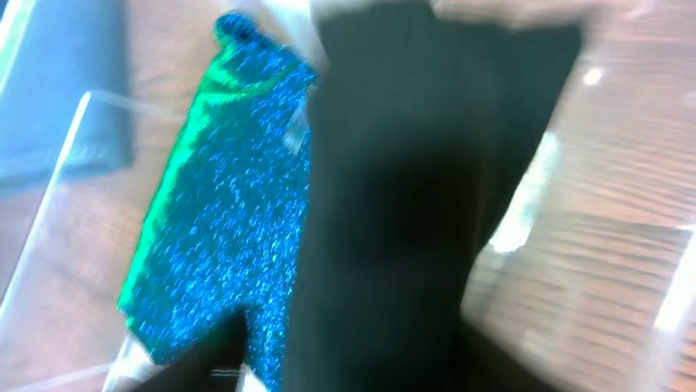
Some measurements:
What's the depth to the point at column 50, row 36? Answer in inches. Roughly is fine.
Around 12 in.
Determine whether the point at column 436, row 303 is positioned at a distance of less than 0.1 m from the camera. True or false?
False.
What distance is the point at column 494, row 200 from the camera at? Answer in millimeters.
Around 221 mm.
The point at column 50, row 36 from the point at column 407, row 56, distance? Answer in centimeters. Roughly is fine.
Around 30 cm.
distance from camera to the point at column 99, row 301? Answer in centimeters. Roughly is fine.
Around 30 cm.
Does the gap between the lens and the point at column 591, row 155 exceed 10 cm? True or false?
True.
